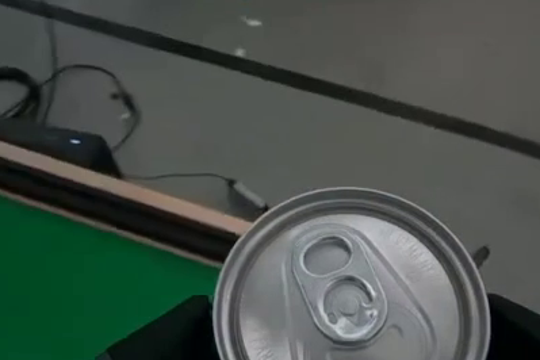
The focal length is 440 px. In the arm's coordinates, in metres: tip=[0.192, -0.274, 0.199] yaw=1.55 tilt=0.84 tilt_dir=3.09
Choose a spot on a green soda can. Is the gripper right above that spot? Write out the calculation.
Green soda can: at (351, 317)
Spot straight below the gripper: (336, 311)
Offset right in the picture ≈ 0.000 m
Offset up in the picture ≈ -0.008 m
Picture right, in the arm's axes = (cos(yaw), sin(yaw)) = (cos(1.55), sin(1.55)) = (0.021, 1.000)
Picture up, in the arm's axes = (-sin(yaw), cos(yaw)) = (-1.000, 0.021)
Move = offset right · picture right + offset up · picture up = 0.000 · (0.021, 1.000) + (-0.008) · (-1.000, 0.021) = (0.008, 0.000) m
Target = tip + move = (0.192, -0.274) + (0.008, 0.000) = (0.200, -0.274) m
Length of the move = √(0.008² + 0.000²) = 0.008 m
Lined up (within 0.02 m)? 0.008 < 0.02, so yes
